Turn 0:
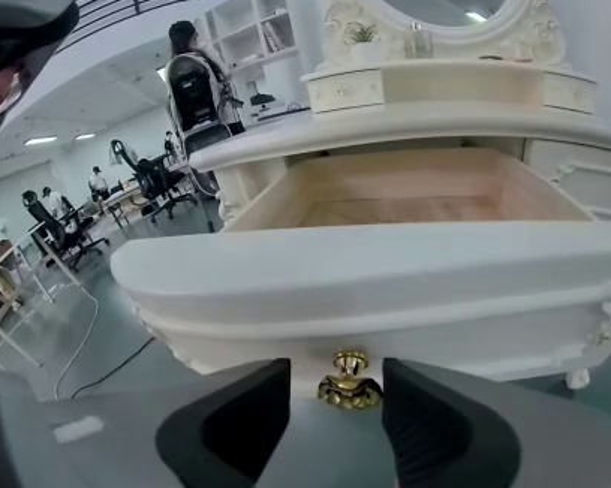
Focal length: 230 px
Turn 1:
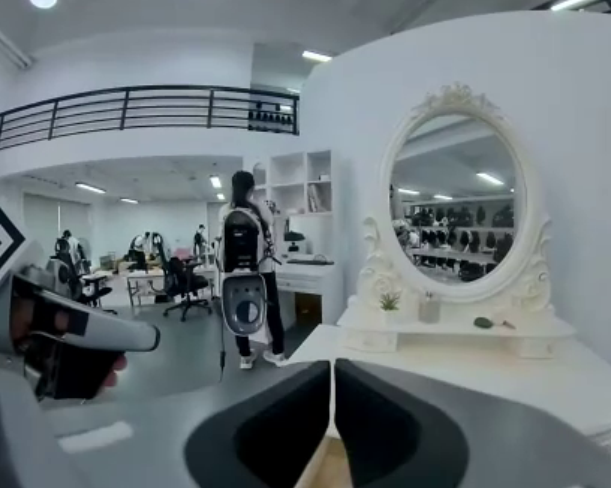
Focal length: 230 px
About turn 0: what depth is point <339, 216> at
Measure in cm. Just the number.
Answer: 34.5
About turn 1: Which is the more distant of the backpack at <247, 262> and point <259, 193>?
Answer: point <259, 193>
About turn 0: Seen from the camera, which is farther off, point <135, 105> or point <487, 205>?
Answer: point <135, 105>
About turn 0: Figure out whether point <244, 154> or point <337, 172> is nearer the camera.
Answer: point <244, 154>
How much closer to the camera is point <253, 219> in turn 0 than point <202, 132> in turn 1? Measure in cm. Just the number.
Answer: 335.9
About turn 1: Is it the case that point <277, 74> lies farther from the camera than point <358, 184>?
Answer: Yes.
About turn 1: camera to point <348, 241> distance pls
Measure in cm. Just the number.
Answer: 226.1
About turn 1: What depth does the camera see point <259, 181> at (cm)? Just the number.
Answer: 256.5
